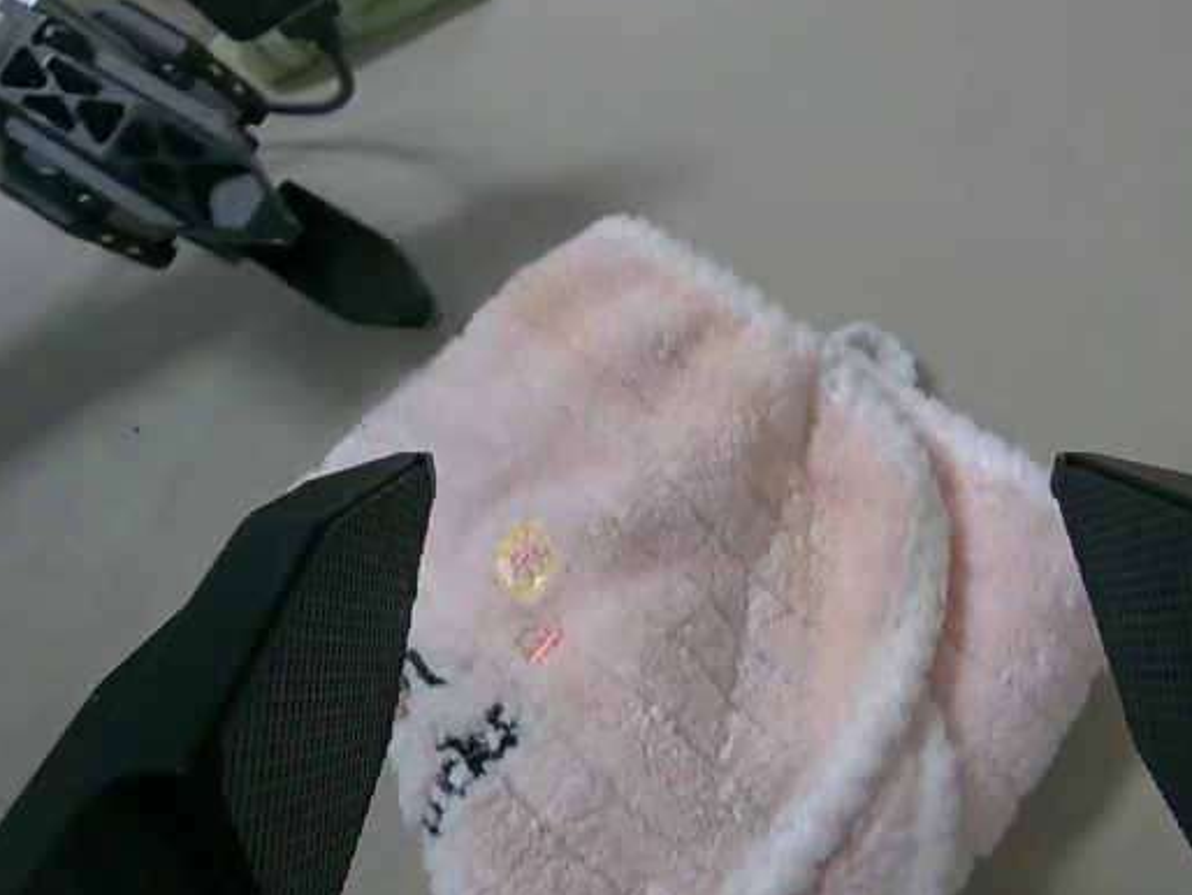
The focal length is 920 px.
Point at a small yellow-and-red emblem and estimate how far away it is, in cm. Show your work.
Pixel: (525, 557)
Edge pixels: (500, 586), (547, 538)
Apparent span = sqrt((547 - 500)^2 + (586 - 538)^2) = 67 px
Physical span ≈ 1.4 cm
Depth = focal length * physical span / apparent span = 920 * 1.4 / 67 = 19.2 cm
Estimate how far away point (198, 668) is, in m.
0.062
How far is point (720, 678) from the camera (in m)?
0.174
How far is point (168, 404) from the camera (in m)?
0.281
